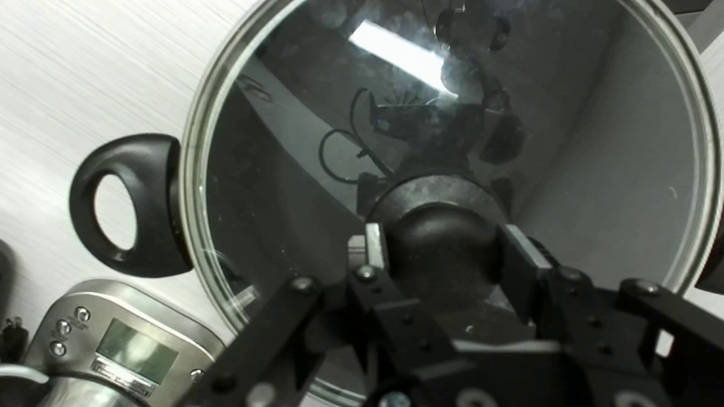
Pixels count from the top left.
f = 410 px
Is the pot handle at (156, 215) more distant from the camera than 11 centimeters?
Yes

the camera and the spot at pixel (29, 43) more than 70 centimeters apart?
No

With the spot at pixel (481, 99) as zero, what's the depth of the spot at pixel (225, 283) (centimetres)?
3.2 centimeters

What is the depth value of the spot at pixel (50, 83) (centimetres)?
30.8 centimeters

distance from the spot at pixel (481, 99) to the pot handle at (156, 215) (centimetres)?
16.8 centimeters

Say which is more distant from the camera: the spot at pixel (17, 18) or the spot at pixel (323, 68).
The spot at pixel (17, 18)

